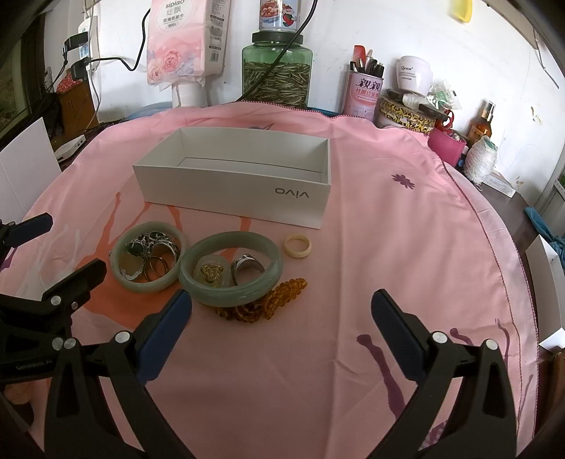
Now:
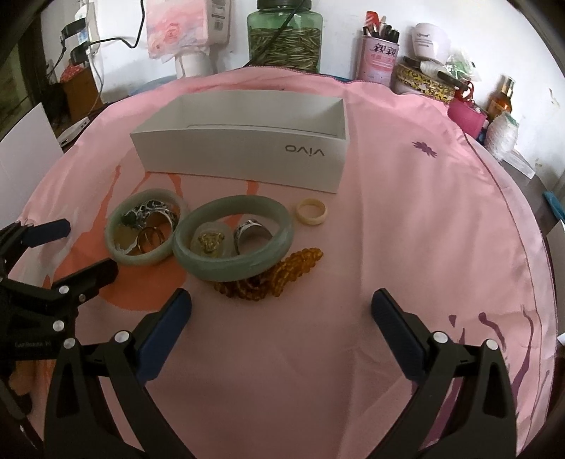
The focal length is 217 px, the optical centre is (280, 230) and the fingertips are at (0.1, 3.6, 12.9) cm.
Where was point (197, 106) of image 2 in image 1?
[196, 142]
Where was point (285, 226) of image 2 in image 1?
[276, 259]
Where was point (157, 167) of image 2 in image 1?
[156, 198]
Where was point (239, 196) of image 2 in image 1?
[234, 232]
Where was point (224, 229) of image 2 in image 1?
[222, 261]
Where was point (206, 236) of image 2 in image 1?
[207, 267]
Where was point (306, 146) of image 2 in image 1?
[293, 189]
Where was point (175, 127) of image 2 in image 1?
[175, 163]
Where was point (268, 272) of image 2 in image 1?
[262, 299]
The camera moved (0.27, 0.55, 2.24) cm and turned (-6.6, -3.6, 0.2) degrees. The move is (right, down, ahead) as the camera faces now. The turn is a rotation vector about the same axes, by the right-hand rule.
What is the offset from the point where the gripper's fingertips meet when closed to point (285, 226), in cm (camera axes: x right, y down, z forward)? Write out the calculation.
Match in image 1: (276, 259)
Lens distortion: small
Without the rotation = (276, 259) rotated by (6.6, 3.6, -0.2) degrees = (290, 234)
Disparity in y = 234 - 226 = 8 px, too small to triangulate
Depth by eye: about 11.6 cm
Right of the camera = (x - centre x) * depth / focal length = (285 - 280) * 11.6 / 217 = 0.3 cm
Down from the camera = (y - centre y) * depth / focal length = (226 - 230) * 11.6 / 217 = -0.2 cm
Offset = (right, down, depth) - fingertips = (0.3, -0.2, 11.6) - (0.1, 3.6, 12.9) = (0.2, -3.8, -1.3) cm
If I closed now, would that point be between the fingertips? no
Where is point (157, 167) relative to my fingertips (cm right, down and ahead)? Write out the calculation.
Match in image 1: (156, 198)
Lens distortion: too large to triangulate
Depth by eye: about 17.7 cm
Right of the camera: about -11.8 cm
Down from the camera: about -6.1 cm
Offset = (right, down, depth) - fingertips = (-11.8, -6.1, 17.7) - (0.1, 3.6, 12.9) = (-11.9, -9.7, 4.8) cm
If I closed now, would that point be between the fingertips? no
